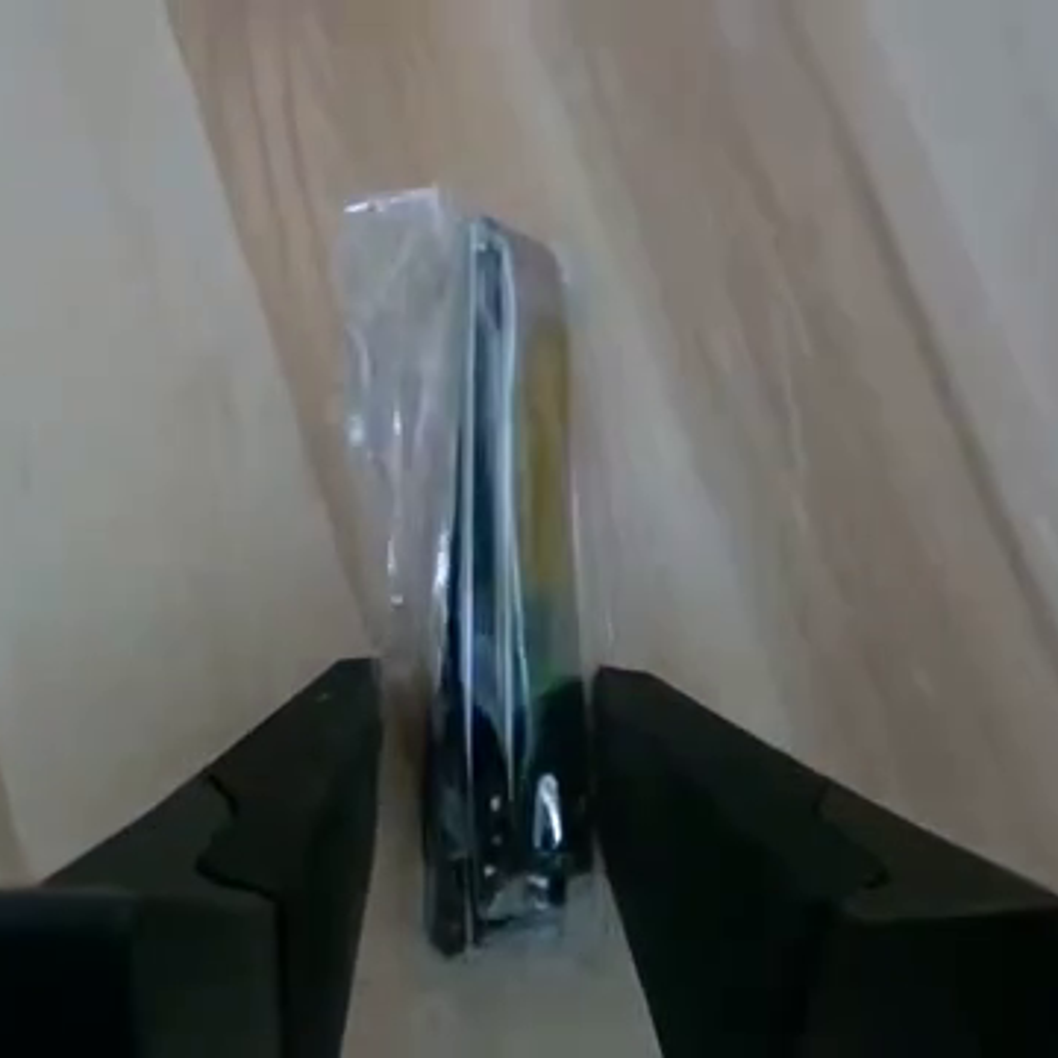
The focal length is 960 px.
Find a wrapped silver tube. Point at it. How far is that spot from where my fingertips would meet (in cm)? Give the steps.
Where the fingertips would meet: pixel (484, 696), depth ≈ 10.9 cm
Wrapped silver tube: pixel (480, 530), depth ≈ 9.4 cm
Ahead = object depth - fingertip depth = 9.4 - 10.9 = -1.5 cm
Right of the fingertips ≈ -0.2 cm
Down from the fingertips ≈ -1.9 cm
Distance = sqrt(ahead^2 + right^2 + down^2) = sqrt((-1.5)^2 + (-0.2)^2 + (-1.9)^2) = 2.4 cm
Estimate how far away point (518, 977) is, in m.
0.095
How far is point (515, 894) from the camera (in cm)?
9.4
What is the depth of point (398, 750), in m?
0.096
